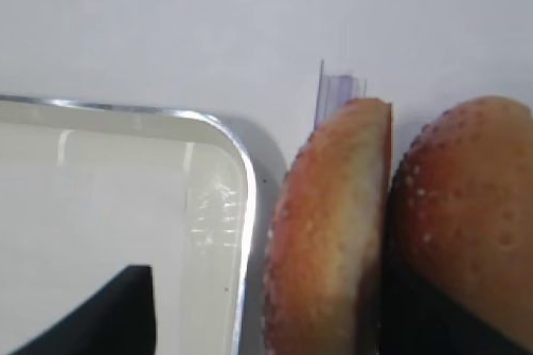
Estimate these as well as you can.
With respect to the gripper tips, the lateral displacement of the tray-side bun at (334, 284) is 13 mm right.
